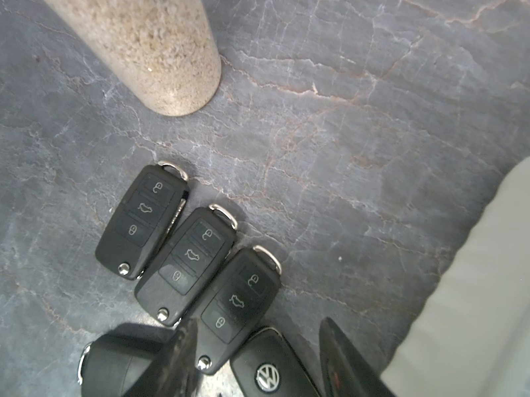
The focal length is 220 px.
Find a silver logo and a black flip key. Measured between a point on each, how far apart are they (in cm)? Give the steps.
Silver logo: pixel (268, 378), depth ~ 11.6 cm
Black flip key: pixel (144, 217), depth ~ 13.1 cm
Offset across the image ~ 10.6 cm
Depth offset = 13.1 - 11.6 = 1.5 cm
Total distance = sqrt(offset across the image**2 + depth offset**2) = sqrt(10.6**2 + 1.5**2) = 10.7 cm
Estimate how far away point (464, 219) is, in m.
0.14
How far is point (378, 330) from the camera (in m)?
0.13
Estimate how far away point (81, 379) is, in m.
0.12
